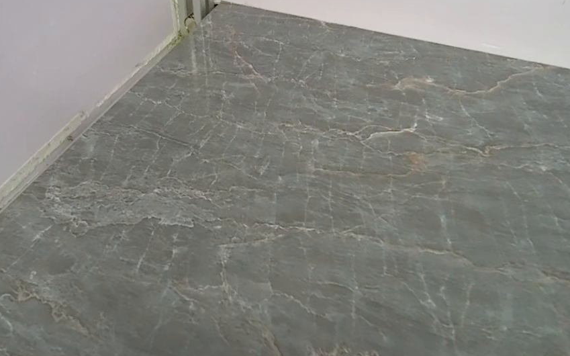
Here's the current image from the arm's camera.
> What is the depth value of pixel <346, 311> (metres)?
Somewhere near 0.229 metres.
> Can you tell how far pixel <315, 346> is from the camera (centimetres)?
Maybe 21.4 centimetres.
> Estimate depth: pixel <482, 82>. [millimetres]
It's roughly 373 millimetres from the lens.
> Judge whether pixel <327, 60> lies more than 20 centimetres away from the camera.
yep
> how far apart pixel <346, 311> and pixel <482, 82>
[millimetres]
~232 millimetres
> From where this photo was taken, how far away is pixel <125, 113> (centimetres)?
Roughly 32.9 centimetres from the viewpoint.
